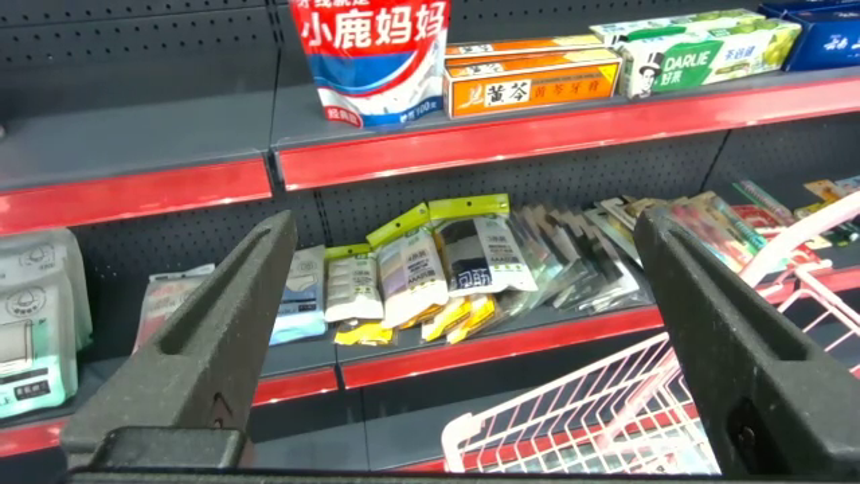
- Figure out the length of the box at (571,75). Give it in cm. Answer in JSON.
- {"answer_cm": 18.9}
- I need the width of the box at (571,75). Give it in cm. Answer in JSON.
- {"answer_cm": 4.6}
